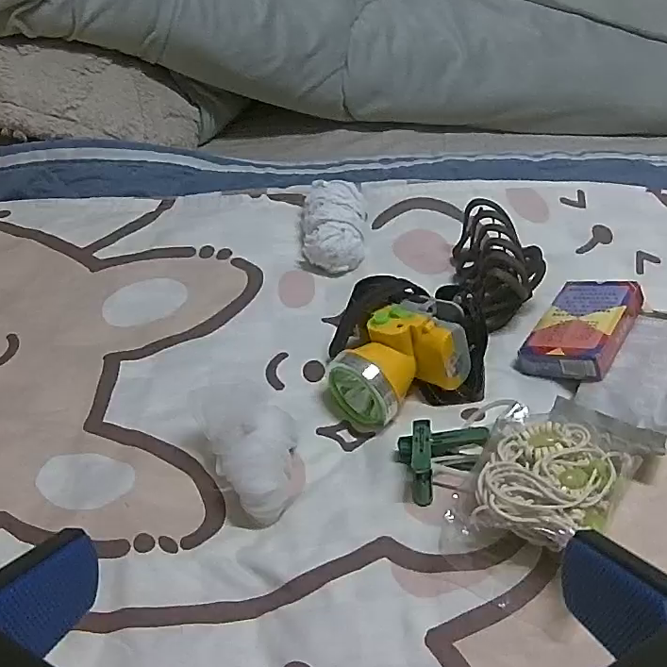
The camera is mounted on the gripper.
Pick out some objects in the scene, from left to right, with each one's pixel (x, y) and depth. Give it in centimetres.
1. white string bundle: [334, 215], 53.0 cm
2. green plastic clamp: [421, 449], 38.3 cm
3. green plastic clamp: [444, 442], 39.3 cm
4. black coiled cable: [496, 275], 45.1 cm
5. white string bundle: [544, 482], 34.7 cm
6. red and blue box: [579, 336], 43.8 cm

